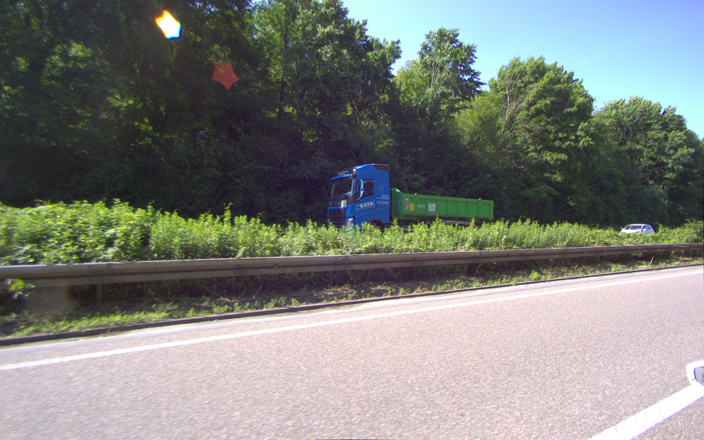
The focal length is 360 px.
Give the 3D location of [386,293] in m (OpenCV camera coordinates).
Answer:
(0.64, 1.38, 7.34)

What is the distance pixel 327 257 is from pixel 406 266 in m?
2.41

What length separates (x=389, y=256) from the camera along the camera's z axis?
791 centimetres

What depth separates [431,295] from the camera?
7.52 meters

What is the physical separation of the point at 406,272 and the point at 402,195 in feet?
30.1

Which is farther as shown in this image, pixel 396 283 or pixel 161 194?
pixel 161 194

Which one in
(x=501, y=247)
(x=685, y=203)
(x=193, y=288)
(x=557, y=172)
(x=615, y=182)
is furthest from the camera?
(x=685, y=203)

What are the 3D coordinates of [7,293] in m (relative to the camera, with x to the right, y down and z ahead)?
(-5.08, 0.99, 5.28)

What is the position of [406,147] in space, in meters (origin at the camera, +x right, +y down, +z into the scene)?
(4.49, -6.24, 31.14)

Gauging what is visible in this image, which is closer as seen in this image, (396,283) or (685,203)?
(396,283)

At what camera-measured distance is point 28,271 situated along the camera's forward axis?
482 centimetres

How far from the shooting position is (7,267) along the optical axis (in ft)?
15.5

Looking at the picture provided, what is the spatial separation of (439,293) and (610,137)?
208 feet

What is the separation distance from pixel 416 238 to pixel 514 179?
32.1 meters

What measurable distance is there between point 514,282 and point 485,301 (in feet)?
9.01

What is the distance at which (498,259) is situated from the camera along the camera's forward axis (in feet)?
32.5

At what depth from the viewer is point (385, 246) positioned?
8.30 m

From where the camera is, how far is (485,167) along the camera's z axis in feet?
124

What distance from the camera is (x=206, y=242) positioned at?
6.69 meters

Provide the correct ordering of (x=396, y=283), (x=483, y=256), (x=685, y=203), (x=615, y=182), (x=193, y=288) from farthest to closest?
(x=685, y=203) → (x=615, y=182) → (x=483, y=256) → (x=396, y=283) → (x=193, y=288)

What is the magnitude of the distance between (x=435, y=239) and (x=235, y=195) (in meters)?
16.8

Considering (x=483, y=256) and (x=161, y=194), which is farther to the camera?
(x=161, y=194)

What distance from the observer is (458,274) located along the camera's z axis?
919cm
